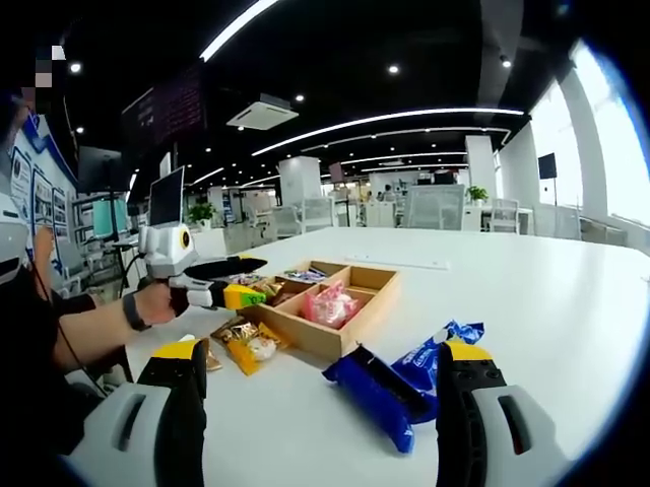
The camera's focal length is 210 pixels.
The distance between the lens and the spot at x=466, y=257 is 50.8 centimeters.
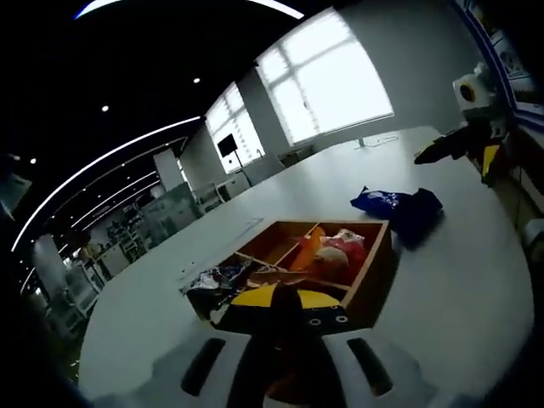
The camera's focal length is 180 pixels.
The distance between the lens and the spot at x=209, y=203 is 299.3 centimeters.
